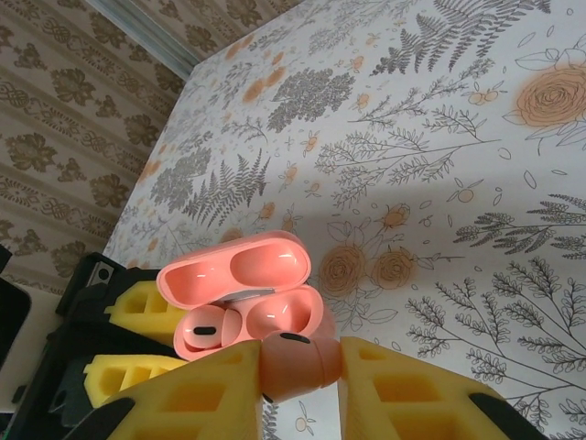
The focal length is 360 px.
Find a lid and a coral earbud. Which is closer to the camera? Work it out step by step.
Lid: at (267, 260), depth ~ 12.8 cm
Coral earbud: at (298, 366), depth ~ 8.2 cm
Depths: 8.2 < 12.8
Answer: coral earbud
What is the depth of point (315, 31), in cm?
45.3
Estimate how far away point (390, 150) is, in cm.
28.0
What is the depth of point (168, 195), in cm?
53.0
